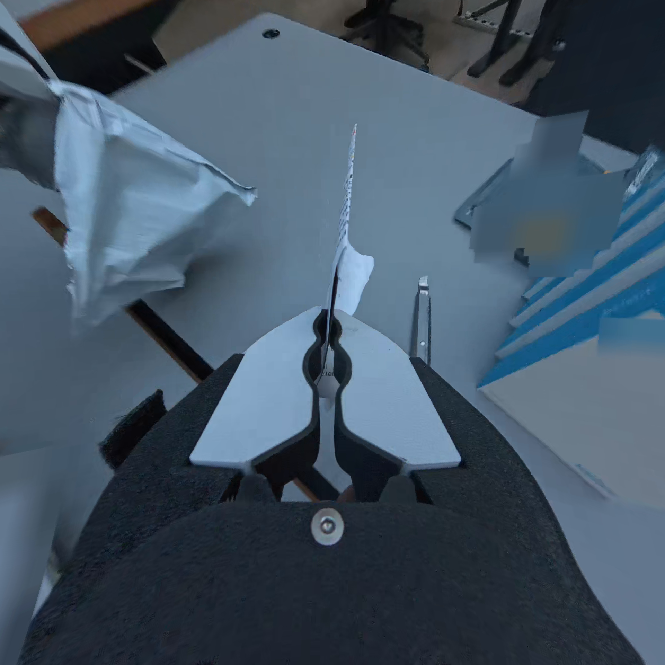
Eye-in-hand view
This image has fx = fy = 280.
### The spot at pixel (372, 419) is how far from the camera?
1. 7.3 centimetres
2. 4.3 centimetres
1.

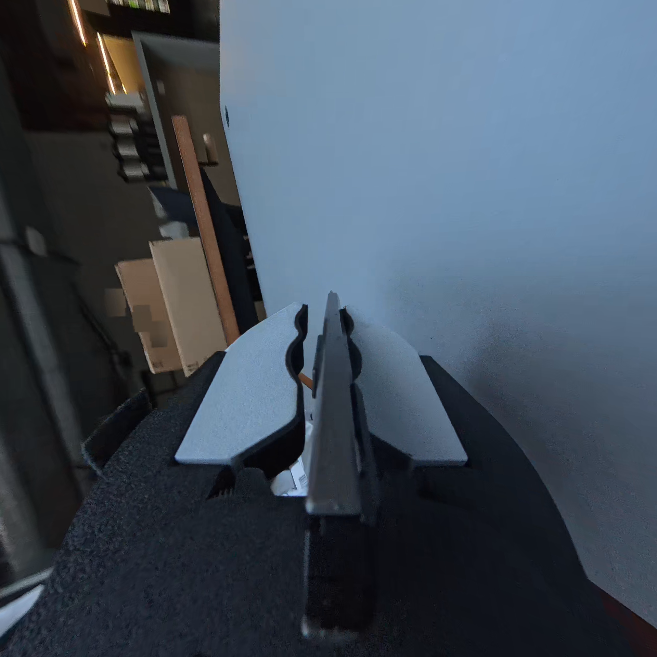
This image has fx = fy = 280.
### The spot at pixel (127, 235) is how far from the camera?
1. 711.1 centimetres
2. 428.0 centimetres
2.

